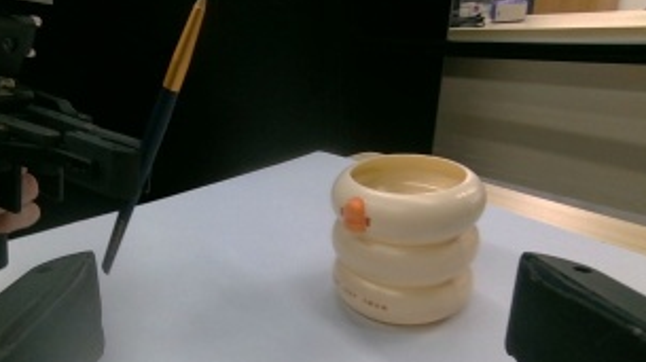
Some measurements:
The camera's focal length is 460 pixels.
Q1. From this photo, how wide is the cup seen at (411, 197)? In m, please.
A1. Something like 0.096 m.

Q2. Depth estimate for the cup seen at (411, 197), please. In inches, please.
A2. Roughly 11.1 in.

